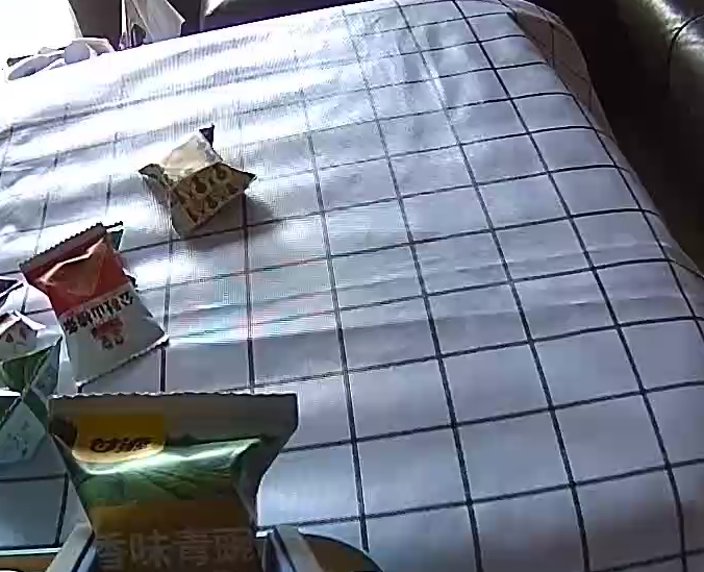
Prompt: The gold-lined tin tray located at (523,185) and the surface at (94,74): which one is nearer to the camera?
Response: I don't see a gold-lined tin tray.

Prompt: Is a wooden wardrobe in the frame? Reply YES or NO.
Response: NO

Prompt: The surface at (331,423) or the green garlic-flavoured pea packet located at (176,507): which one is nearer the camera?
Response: Looking at the surface at (331,423) and the green garlic-flavoured pea packet located at (176,507), the camera sits closer to the green garlic-flavoured pea packet located at (176,507).

